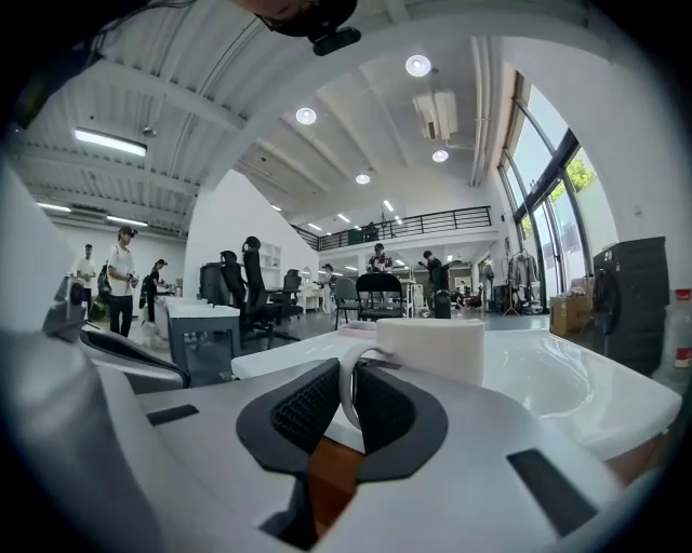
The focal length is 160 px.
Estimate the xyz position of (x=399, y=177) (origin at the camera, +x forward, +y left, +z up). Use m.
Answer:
(5.732, -2.057, 4.002)

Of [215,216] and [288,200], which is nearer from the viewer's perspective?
[215,216]

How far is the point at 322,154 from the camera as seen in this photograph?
5.175 meters

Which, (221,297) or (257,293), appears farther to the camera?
(221,297)

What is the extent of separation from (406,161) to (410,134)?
1.220m

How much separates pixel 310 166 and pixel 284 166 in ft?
3.380

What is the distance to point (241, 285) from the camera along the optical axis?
5.729ft

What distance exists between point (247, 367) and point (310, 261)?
18.126 feet

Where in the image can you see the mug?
[429, 349]

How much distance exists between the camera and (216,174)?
5.860 feet

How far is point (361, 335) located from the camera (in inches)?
16.08

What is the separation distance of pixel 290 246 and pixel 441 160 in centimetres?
548.9

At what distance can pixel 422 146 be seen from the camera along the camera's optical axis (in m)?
4.307

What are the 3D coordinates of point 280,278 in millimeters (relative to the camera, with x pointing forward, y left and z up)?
(4197, 1795, 6)

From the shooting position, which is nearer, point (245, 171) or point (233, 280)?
point (233, 280)

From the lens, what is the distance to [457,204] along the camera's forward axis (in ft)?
15.868

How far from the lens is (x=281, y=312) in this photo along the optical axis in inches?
59.30

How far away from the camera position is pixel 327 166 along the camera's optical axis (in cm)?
583.7
